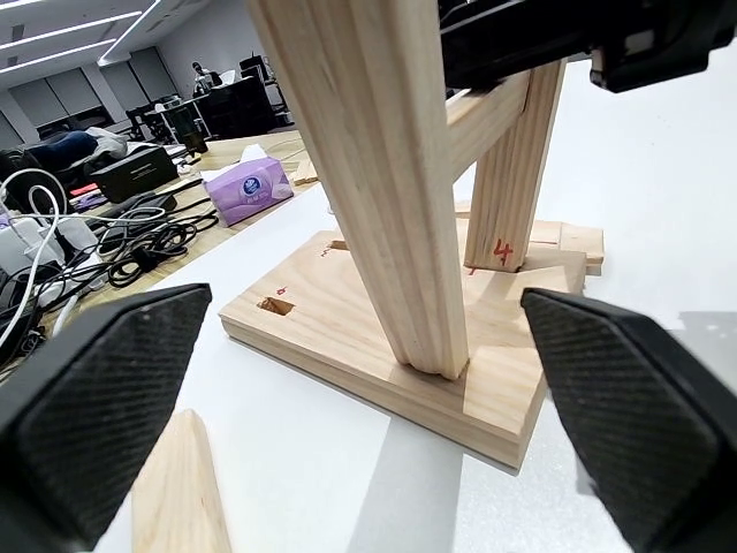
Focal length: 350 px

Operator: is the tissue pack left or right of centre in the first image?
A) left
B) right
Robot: A
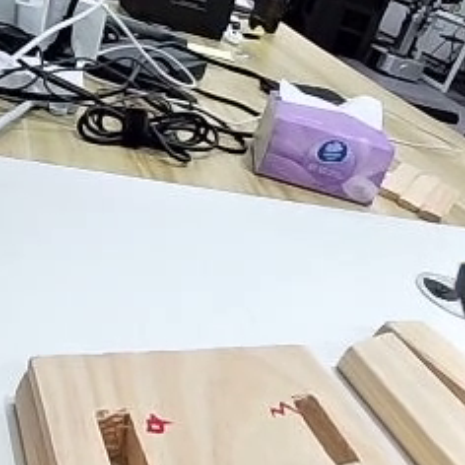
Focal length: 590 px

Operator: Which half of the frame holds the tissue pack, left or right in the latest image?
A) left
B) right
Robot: B
